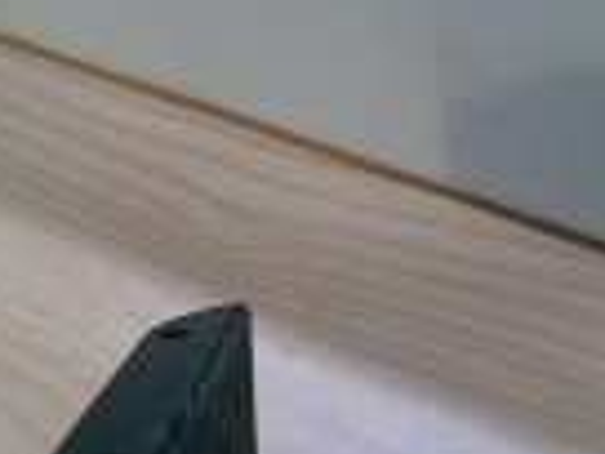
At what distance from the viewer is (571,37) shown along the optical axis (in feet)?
0.467

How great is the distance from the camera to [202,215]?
0.195 meters

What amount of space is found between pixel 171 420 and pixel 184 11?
0.126 m

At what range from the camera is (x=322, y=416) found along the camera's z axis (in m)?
0.157

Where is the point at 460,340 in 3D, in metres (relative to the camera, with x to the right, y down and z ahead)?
(0.027, 0.020, 0.164)

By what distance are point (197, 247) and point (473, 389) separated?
6.2cm

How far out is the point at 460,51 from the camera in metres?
0.157

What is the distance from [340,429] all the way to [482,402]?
0.078ft

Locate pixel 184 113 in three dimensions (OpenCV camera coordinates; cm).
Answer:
(-2.4, -2.4, 21.8)

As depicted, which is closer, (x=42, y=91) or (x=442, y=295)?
(x=442, y=295)

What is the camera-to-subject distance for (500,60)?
15.4 centimetres

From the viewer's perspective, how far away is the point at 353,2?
16.4 cm

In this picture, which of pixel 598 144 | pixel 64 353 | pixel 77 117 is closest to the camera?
pixel 598 144

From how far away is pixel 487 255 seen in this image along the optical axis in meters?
0.176

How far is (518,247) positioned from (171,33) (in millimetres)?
80

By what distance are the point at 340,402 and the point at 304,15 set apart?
6.7 centimetres

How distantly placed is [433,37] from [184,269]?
0.064 metres

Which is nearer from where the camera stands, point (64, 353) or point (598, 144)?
point (598, 144)

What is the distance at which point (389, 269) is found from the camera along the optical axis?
0.178 meters

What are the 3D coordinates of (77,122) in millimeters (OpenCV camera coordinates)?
(-48, -22, 222)

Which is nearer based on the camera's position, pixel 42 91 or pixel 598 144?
pixel 598 144

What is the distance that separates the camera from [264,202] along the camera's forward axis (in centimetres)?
19.5

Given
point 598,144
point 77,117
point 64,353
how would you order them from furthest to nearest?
point 77,117
point 64,353
point 598,144
